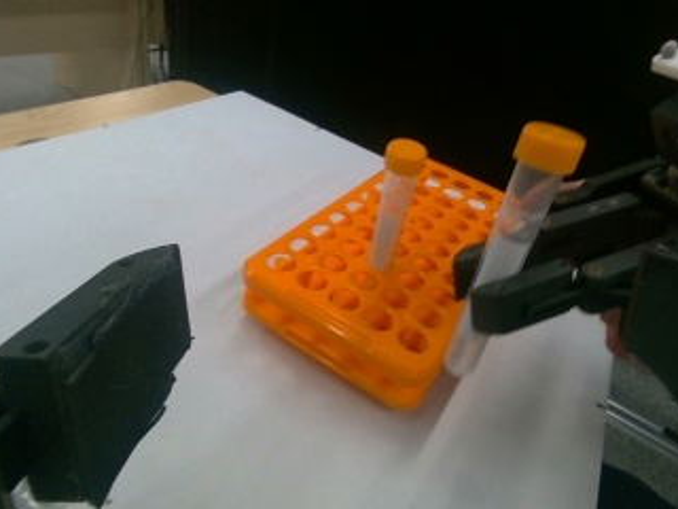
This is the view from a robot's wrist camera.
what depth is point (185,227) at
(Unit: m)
0.360 m.
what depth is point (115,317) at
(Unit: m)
0.074 m.
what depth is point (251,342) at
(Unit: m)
0.285 m.
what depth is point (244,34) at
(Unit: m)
1.375 m.
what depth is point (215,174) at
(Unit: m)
0.429 m.
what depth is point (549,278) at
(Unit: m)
0.168 m.
